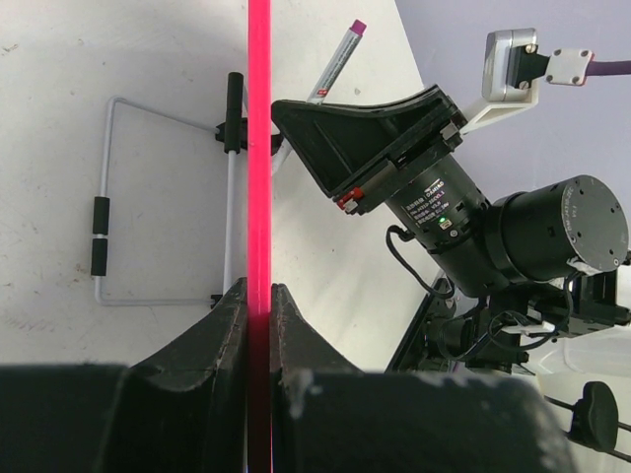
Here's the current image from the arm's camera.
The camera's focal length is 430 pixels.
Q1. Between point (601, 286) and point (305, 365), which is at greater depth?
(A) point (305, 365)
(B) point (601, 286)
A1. B

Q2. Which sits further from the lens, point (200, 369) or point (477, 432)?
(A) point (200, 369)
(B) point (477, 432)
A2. A

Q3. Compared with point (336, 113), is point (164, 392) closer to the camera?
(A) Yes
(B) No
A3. A

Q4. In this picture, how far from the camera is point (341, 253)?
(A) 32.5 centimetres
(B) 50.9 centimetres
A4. B

